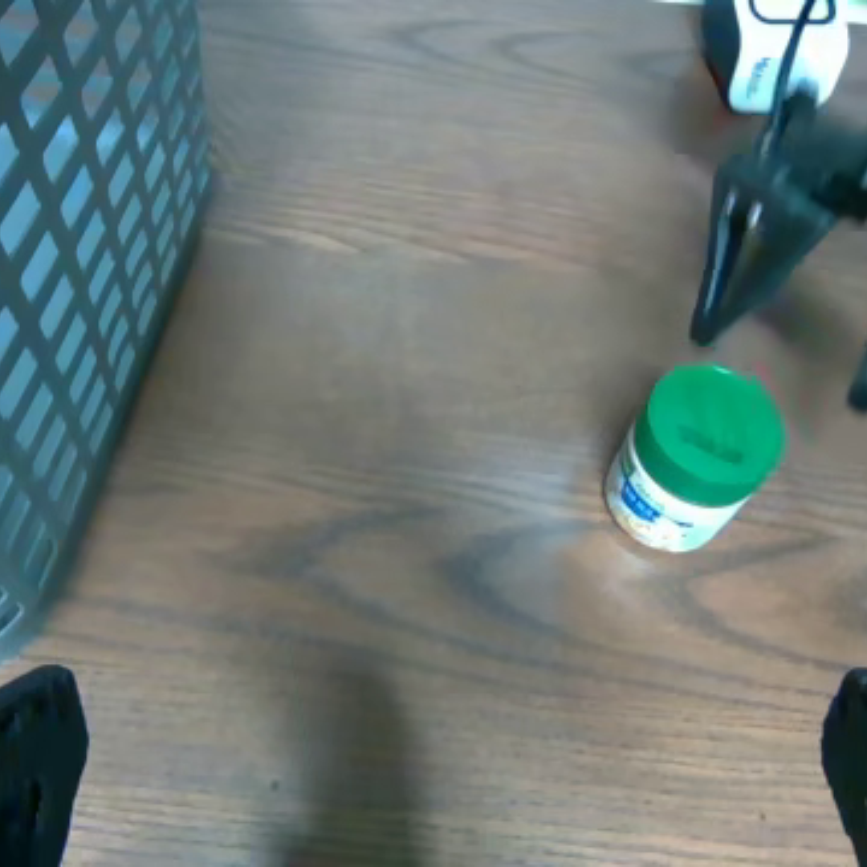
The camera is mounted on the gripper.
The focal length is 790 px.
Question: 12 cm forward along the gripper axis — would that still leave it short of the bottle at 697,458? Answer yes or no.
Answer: Yes

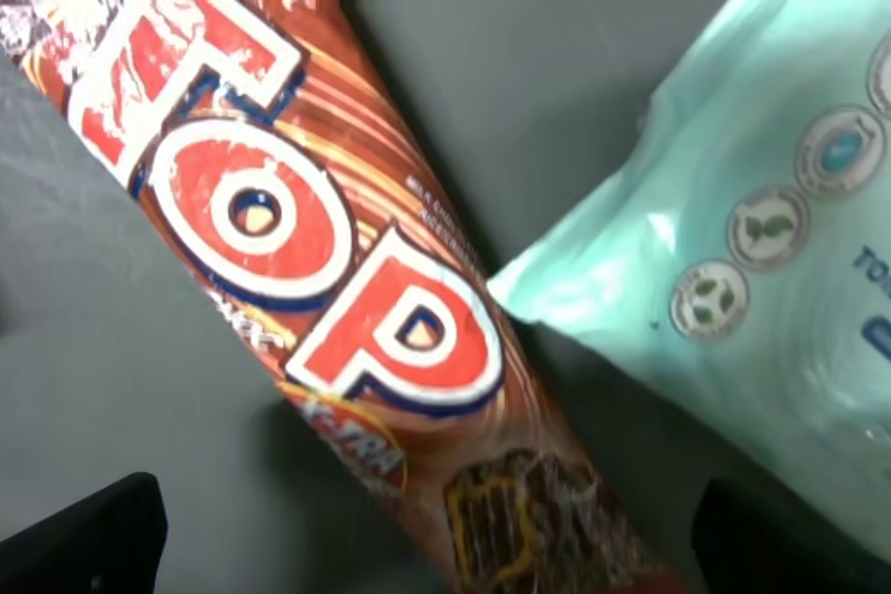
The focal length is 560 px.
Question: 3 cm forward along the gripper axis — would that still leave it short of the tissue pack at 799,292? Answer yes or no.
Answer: No

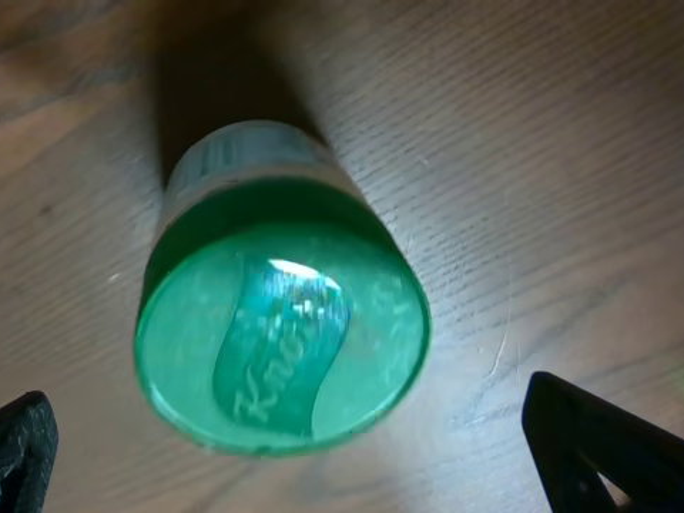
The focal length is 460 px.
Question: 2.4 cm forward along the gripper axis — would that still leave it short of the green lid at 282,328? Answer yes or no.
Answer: No

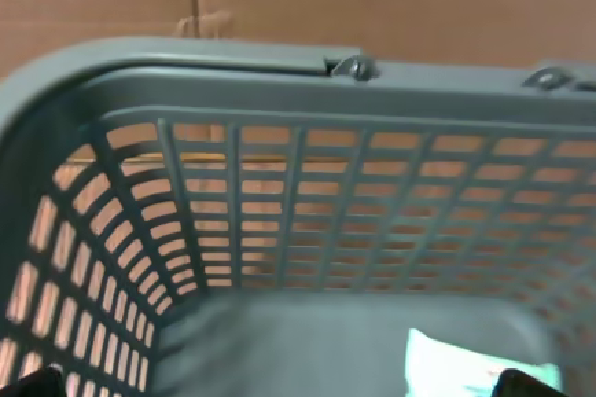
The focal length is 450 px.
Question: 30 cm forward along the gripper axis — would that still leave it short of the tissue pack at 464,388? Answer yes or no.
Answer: No

